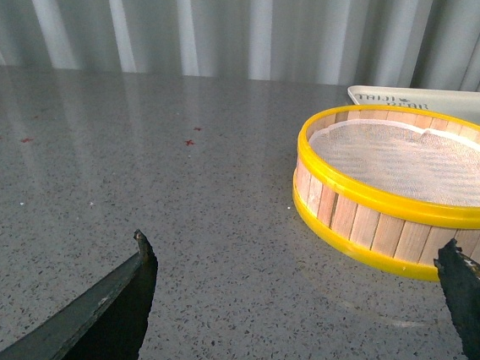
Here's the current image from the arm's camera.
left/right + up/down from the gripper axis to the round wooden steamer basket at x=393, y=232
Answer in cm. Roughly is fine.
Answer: Right 9 cm; down 8 cm
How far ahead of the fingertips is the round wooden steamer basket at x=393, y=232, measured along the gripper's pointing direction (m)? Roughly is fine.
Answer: 0.12 m
